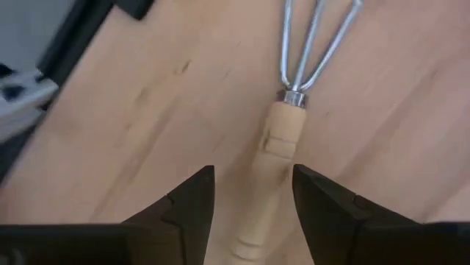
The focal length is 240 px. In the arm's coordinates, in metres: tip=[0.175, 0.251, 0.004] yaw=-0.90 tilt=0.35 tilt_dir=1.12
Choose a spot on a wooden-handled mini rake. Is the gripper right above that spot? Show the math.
Wooden-handled mini rake: at (273, 159)
Going straight down, the gripper lands at: (257, 169)
Offset right in the image: about 0.008 m
Offset up in the image: about 0.005 m
Image right, in the arm's axes = (cos(yaw), sin(yaw)) = (cos(-0.90), sin(-0.90)) = (0.622, -0.783)
Image up, in the arm's axes = (-sin(yaw), cos(yaw)) = (0.783, 0.622)
Move = offset right * image right + offset up * image up = 0.008 * (0.622, -0.783) + 0.005 * (0.783, 0.622) = (0.009, -0.003) m
New position = tip + move = (0.175, 0.251) + (0.009, -0.003) = (0.184, 0.248) m
Distance to move = sqrt(0.009^2 + (-0.003)^2) = 0.009 m
Lined up (within 0.02 m)? 0.009 < 0.02, so yes
